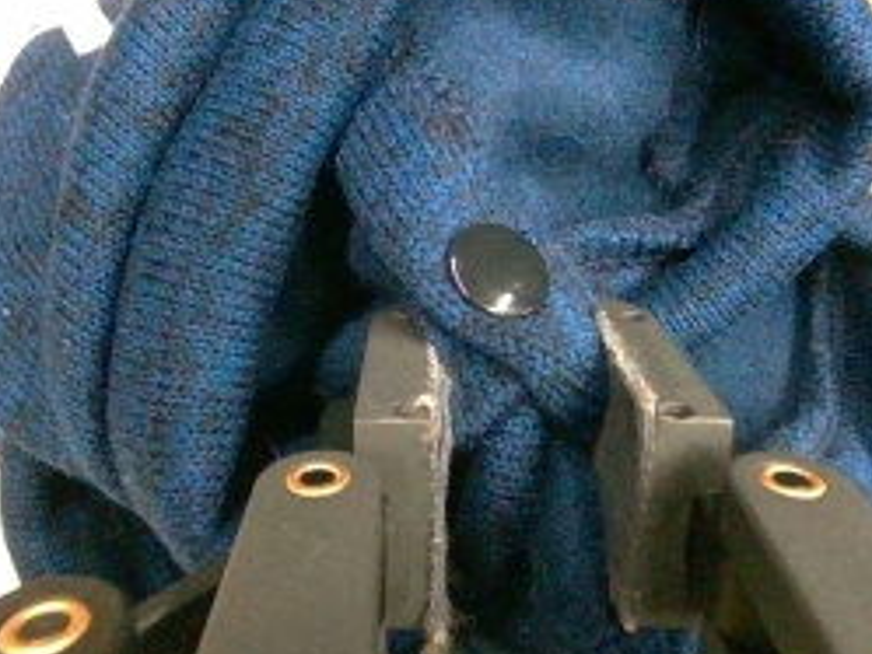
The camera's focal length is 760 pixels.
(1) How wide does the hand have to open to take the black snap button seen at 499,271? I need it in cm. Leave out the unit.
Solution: 1.2
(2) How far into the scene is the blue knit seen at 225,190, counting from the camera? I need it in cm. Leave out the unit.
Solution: 8.2
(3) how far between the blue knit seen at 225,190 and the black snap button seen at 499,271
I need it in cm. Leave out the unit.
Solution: 3.2
